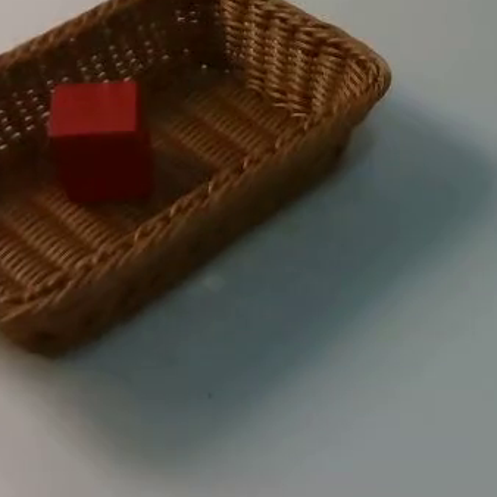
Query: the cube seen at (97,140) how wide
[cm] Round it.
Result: Somewhere near 6cm.
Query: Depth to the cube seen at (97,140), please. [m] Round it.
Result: I'd estimate 0.52m.
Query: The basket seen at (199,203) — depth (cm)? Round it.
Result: I'd estimate 48cm.
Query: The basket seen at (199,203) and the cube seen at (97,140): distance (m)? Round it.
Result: Around 0.09m, point to point.
